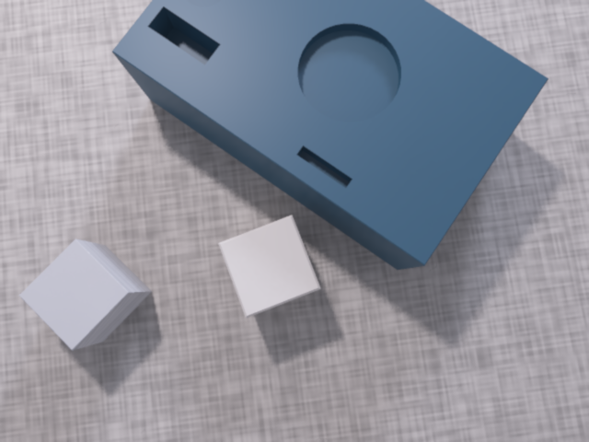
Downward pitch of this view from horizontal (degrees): 82 degrees
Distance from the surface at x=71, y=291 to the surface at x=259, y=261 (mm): 97 millimeters
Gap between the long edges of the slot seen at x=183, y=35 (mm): 13 millimeters
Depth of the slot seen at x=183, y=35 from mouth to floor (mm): 20 millimeters
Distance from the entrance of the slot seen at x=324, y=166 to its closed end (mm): 9 millimeters
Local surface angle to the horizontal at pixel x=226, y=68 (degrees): 0 degrees
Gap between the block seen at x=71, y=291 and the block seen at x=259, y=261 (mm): 51 millimeters
